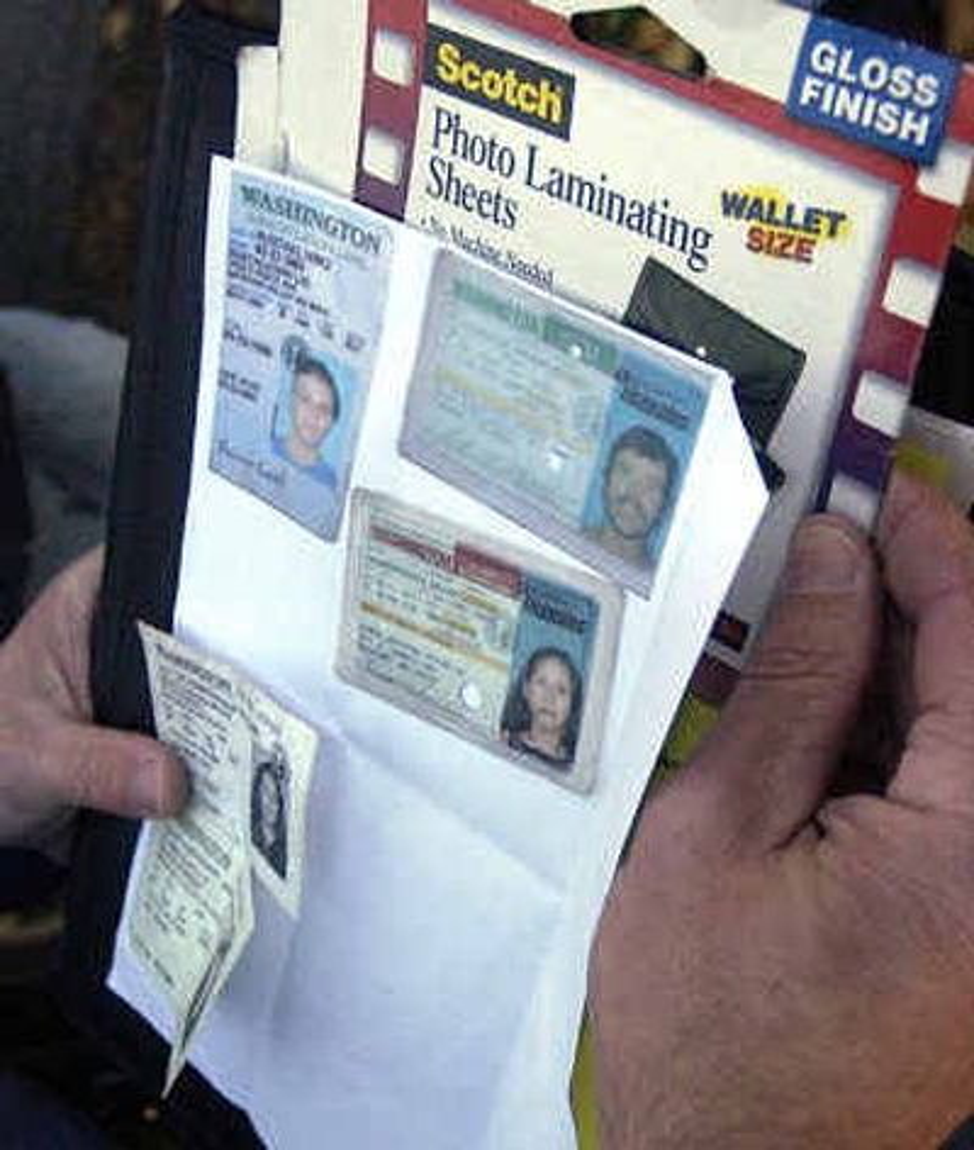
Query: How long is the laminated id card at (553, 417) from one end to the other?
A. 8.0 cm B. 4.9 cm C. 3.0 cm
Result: A.
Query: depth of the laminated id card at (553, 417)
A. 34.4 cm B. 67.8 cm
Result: B.
